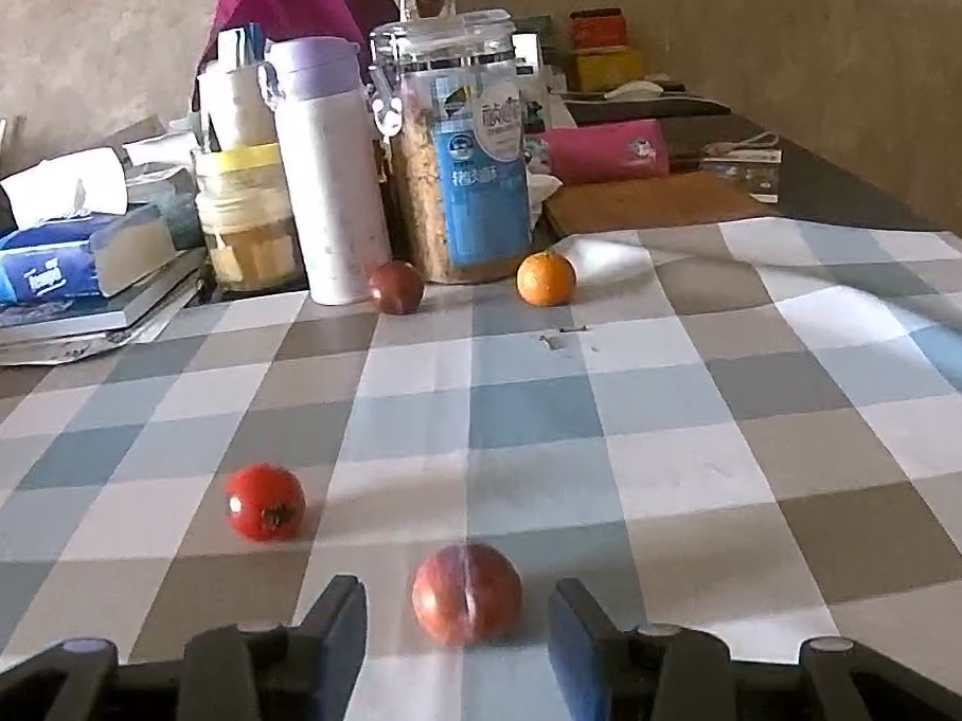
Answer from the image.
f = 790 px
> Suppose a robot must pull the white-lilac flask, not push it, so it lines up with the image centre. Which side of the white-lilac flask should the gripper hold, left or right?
right
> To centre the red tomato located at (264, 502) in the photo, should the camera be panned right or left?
left
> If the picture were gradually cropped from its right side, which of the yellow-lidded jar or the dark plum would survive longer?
the yellow-lidded jar
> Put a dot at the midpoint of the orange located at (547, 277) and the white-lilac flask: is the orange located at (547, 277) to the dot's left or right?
right
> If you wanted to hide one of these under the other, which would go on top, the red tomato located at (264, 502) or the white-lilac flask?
the white-lilac flask
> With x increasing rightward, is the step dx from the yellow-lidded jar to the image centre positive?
yes
